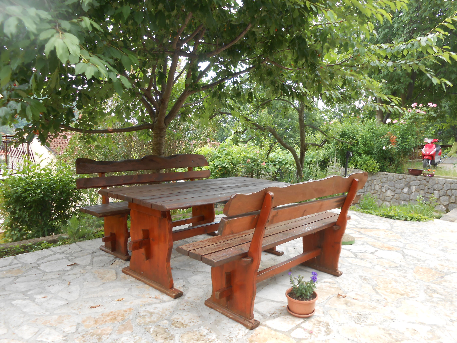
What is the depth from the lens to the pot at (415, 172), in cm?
735.0
